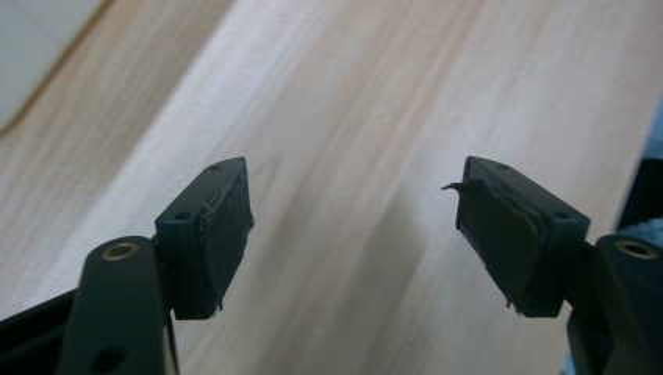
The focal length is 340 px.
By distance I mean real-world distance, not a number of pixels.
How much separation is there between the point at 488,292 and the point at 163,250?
108 mm

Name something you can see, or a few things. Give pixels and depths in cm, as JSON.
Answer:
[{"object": "box", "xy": [30, 47], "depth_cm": 11.5}]

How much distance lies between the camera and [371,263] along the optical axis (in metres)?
0.122

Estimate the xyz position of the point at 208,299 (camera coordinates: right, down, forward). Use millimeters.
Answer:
(-27, 25, 76)

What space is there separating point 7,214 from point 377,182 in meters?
0.133

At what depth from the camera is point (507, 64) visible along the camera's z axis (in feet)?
0.459

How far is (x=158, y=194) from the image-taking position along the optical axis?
4.84 inches

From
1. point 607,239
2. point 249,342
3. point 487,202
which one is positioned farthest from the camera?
point 249,342

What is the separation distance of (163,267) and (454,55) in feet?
0.430

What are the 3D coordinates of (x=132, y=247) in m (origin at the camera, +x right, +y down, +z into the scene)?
(-0.042, 0.013, 0.071)

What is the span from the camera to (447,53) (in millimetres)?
139

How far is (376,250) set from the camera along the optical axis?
0.404 ft

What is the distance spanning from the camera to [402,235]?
0.409 ft

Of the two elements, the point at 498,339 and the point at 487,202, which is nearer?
the point at 487,202

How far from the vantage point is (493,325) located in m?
0.120

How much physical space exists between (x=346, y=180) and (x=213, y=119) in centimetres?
5.6

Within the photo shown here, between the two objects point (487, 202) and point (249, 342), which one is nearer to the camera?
point (487, 202)

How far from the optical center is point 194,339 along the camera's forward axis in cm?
11.4
